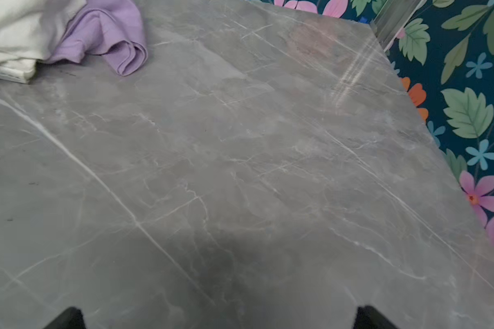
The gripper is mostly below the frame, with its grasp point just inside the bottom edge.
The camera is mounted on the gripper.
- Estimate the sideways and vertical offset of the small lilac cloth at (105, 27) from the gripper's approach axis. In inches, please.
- Move the gripper 3.9 in left and 3.1 in up.
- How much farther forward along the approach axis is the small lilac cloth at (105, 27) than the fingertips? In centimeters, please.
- 21.7 cm or so.
